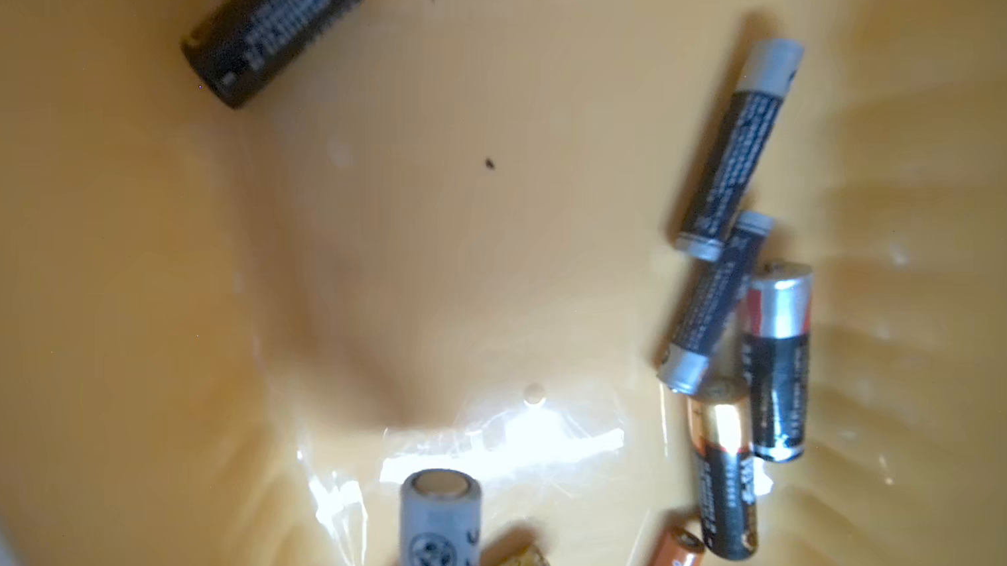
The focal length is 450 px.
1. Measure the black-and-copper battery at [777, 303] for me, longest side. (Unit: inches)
1.9 in
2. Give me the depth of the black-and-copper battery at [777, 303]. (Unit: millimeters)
104 mm
